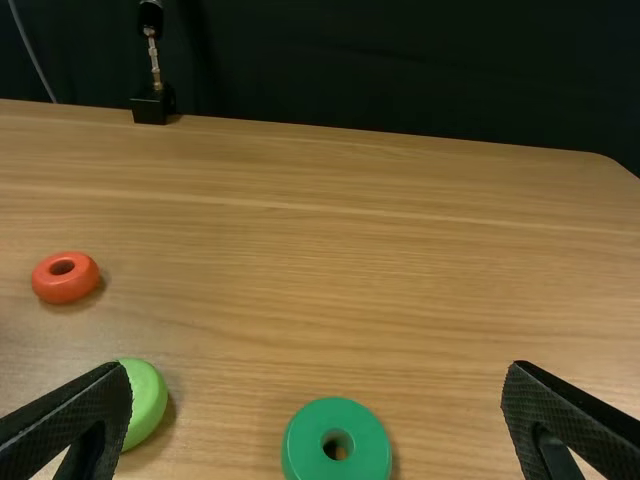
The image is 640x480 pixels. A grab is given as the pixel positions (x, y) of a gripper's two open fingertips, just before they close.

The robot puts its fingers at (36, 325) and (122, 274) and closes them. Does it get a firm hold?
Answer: No

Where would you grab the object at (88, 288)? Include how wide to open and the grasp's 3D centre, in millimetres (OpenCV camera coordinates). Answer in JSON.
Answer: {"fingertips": [[18, 301], [114, 268]], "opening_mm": 66, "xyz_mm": [-187, 32, 294]}

